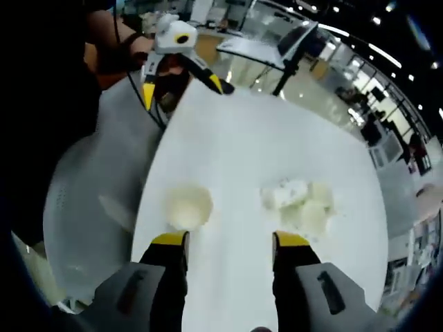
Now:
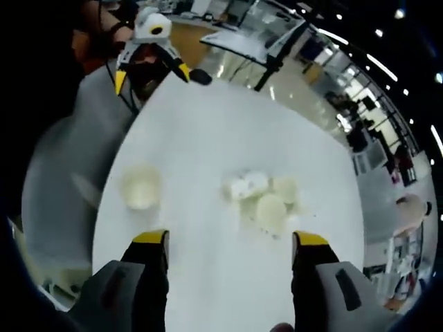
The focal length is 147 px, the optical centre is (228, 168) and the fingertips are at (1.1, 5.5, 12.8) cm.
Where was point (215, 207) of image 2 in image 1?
[258, 217]
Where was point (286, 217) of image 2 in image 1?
[325, 220]
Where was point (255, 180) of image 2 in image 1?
[295, 188]
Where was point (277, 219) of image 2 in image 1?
[317, 224]
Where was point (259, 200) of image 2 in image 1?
[301, 207]
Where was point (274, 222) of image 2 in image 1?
[315, 227]
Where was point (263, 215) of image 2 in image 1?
[306, 221]
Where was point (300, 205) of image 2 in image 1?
[334, 207]
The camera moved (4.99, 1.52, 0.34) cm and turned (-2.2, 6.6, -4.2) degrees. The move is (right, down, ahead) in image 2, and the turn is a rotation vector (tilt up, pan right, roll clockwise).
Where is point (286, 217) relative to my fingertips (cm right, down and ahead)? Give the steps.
Same point in image 1: (325, 220)
Lens distortion: too large to triangulate
Depth by eye ≈ 26.9 cm
Right of the camera ≈ 11.8 cm
Down from the camera ≈ 10.0 cm
From the fingertips = (right, down, depth) - fingertips = (11.8, 10.0, 26.9) - (1.1, 5.5, 12.8) = (10.7, 4.5, 14.1) cm
If I closed now, would that point be between the fingertips? no
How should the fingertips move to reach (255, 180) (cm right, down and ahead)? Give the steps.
Same point in image 1: (295, 188)
Lens distortion: too large to triangulate
Depth by eye ≈ 30.1 cm
Right of the camera = (x - centre x) * depth / focal length = (255 - 228) * 30.1 / 147 = 5.5 cm
Down from the camera = (y - centre y) * depth / focal length = (180 - 168) * 30.1 / 147 = 2.5 cm
From the fingertips = (right, down, depth) - fingertips = (5.5, 2.5, 30.1) - (1.1, 5.5, 12.8) = (4.4, -3.0, 17.3) cm
If I closed now, would that point be between the fingertips? no
